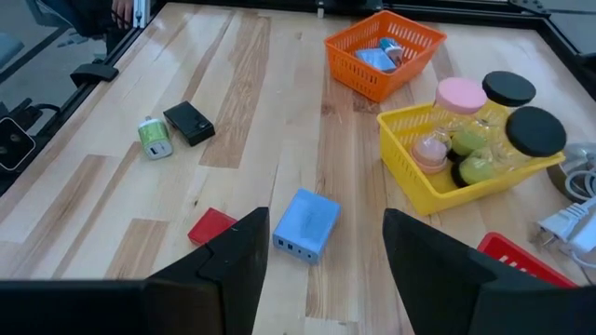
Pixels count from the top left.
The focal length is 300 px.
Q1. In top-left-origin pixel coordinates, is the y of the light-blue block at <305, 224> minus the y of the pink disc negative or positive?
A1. positive

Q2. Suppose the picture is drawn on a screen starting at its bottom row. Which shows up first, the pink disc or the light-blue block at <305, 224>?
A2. the light-blue block

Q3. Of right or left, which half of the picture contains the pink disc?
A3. right

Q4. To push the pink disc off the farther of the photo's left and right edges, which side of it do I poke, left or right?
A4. right

